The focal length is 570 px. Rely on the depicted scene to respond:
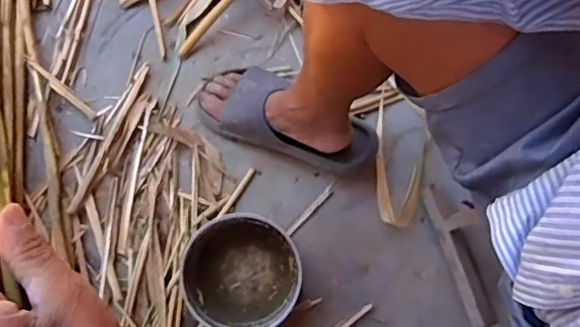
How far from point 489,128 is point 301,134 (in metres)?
0.347

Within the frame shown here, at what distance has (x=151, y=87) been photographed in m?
0.886

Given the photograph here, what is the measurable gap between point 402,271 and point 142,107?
18.02 inches

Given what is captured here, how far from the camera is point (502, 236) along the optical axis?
44.6 cm

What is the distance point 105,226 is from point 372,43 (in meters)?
0.528

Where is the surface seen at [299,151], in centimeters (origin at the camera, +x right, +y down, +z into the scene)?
(1.4, -1.7, 82.5)

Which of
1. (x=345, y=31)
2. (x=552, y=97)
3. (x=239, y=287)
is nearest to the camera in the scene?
(x=552, y=97)

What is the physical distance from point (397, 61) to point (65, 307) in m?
0.321

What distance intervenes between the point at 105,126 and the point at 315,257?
368 mm

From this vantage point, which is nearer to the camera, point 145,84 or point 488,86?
point 488,86

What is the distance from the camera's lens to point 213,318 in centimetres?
80.0

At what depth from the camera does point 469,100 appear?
1.493 ft

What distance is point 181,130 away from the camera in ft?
2.774

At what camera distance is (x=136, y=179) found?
0.850 meters

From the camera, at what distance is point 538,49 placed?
413 mm

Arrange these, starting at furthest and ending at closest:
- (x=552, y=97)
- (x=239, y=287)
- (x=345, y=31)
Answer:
(x=239, y=287) → (x=345, y=31) → (x=552, y=97)

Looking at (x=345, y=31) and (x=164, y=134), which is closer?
(x=345, y=31)

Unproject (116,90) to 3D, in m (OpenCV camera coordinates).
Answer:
(-0.268, -0.113, 0.889)

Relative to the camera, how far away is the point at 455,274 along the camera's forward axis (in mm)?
826

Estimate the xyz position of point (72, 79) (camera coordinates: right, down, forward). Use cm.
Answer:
(-33.0, -12.8, 87.0)

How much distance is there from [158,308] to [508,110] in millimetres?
562

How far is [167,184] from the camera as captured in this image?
2.779 feet
